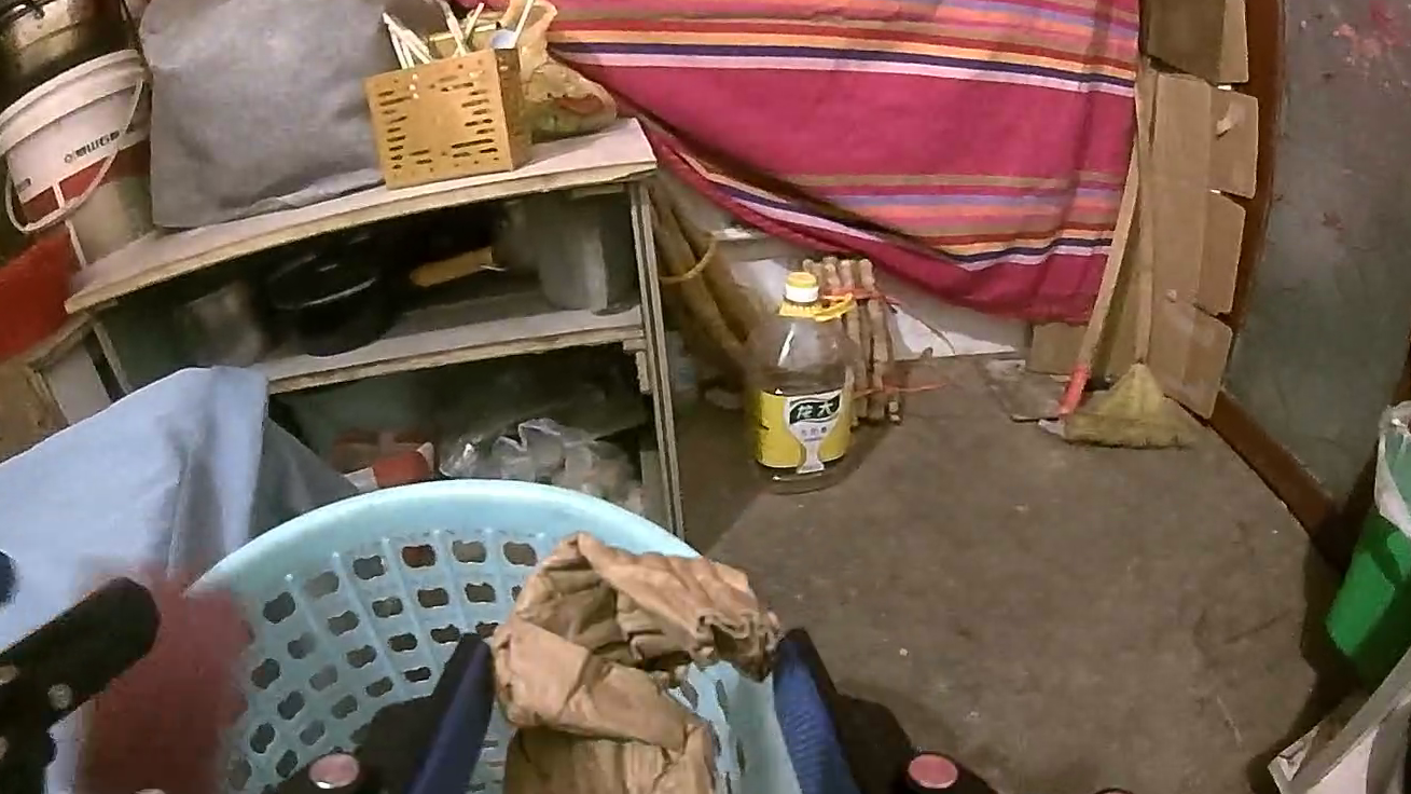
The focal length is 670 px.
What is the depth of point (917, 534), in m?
0.938
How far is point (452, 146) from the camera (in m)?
0.617
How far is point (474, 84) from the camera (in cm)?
57.8
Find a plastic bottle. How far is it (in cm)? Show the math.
Position in the image: (803, 367)
Endpoints: (748, 379), (854, 383)
Size in the image = √((854 − 748)² + (383 − 379)²) = 106 px
Actual size ≈ 16.4 cm
Depth = focal length × actual size ÷ size in the image = 670 × 16.4 ÷ 106 = 103.7 cm
